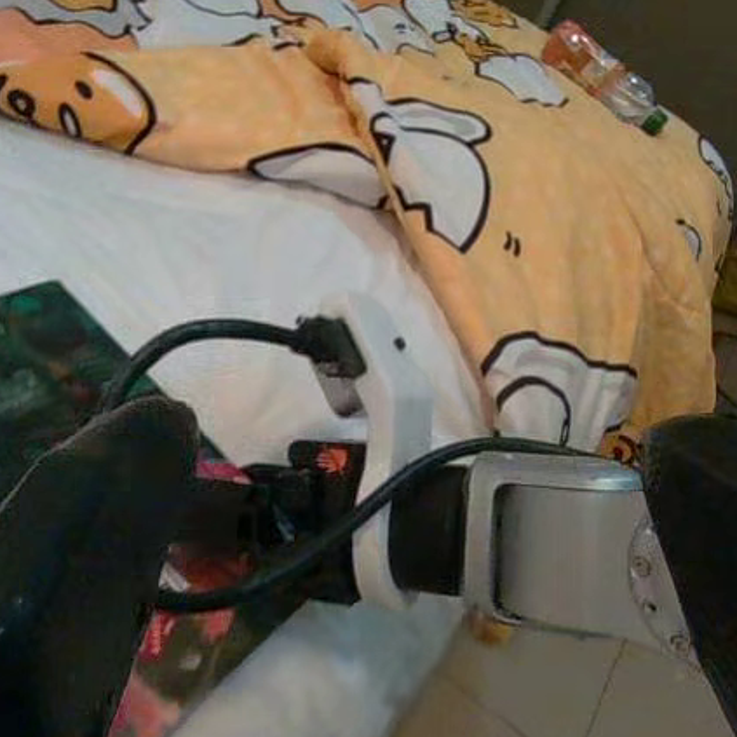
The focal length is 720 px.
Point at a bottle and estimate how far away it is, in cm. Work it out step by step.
Position in the image: (572, 51)
Endpoints: (551, 35), (665, 121)
Size in pixels = √((665 - 551)² + (121 - 35)²) = 143 px
Real size ≈ 18.3 cm
Distance = focal length · real size / size in pixels = 720 · 18.3 / 143 = 92.1 cm
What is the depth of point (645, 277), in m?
0.58
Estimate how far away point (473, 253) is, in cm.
48.6
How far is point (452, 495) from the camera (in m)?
0.25
